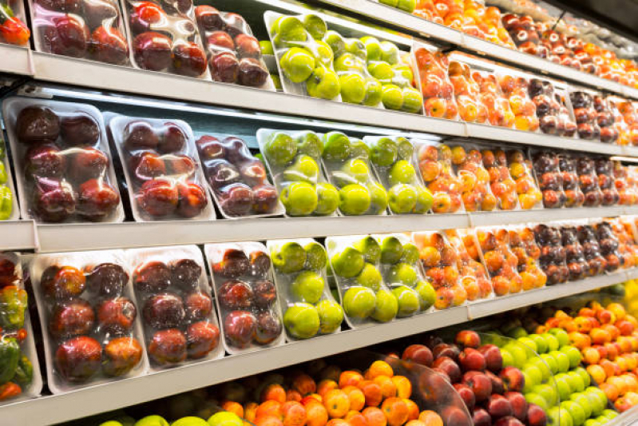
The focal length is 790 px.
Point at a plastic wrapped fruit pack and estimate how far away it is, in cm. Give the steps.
Position in the image: (87, 319)
Edges: (74, 253), (101, 381)
Span in the image = sqrt((101 - 74)^2 + (381 - 253)^2) = 131 px
Real span: about 21.0 cm
Distance = focal length * real span / span in the image = 790 * 21.0 / 131 = 126.6 cm
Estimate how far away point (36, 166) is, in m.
1.257
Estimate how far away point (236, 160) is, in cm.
153.1
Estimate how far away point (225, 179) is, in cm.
147.7
